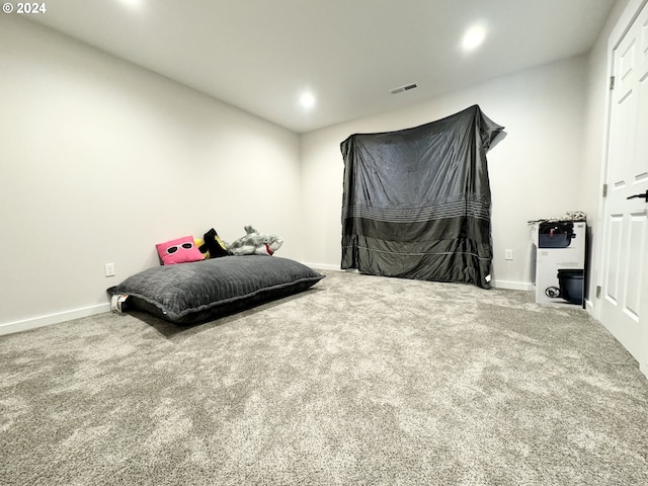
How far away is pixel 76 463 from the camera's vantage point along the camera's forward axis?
799 mm

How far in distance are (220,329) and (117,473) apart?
1099 mm

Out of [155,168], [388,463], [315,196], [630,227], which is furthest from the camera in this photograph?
[315,196]

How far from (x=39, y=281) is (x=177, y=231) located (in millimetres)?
1135

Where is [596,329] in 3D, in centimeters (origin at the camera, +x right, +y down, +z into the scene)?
(186, 59, 175)

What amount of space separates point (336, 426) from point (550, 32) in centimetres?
335

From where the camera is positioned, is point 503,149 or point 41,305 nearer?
point 41,305

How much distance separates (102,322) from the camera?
2.06 m

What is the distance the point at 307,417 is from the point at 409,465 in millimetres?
385

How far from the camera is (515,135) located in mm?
2844

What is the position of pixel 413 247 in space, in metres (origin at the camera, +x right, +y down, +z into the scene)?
(1.21, 0.06, 3.46)

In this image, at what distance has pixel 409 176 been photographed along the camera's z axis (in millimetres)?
3484

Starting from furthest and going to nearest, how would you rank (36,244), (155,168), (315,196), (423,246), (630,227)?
(315,196) > (423,246) > (155,168) > (36,244) > (630,227)

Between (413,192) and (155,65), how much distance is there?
3217mm

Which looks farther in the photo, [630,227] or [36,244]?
[36,244]

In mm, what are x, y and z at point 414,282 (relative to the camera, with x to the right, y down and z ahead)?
(1145, 505, 3244)

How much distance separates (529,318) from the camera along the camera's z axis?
198 centimetres

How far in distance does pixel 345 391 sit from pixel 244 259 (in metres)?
1.79

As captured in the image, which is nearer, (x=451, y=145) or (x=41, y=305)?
(x=41, y=305)

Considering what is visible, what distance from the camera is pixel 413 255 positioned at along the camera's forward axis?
3457mm

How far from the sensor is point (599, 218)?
1.99 m

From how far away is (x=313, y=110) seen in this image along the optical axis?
11.9 feet

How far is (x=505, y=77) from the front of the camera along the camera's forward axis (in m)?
2.84
